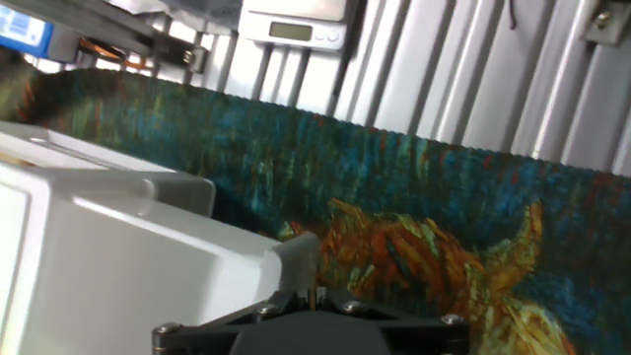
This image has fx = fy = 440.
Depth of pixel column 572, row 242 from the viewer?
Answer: 36.6 cm
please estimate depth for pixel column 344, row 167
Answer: 41.8 cm
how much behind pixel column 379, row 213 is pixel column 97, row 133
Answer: 8.5 cm
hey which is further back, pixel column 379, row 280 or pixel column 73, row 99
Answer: Pixel column 73, row 99
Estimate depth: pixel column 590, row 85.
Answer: 36.9 cm
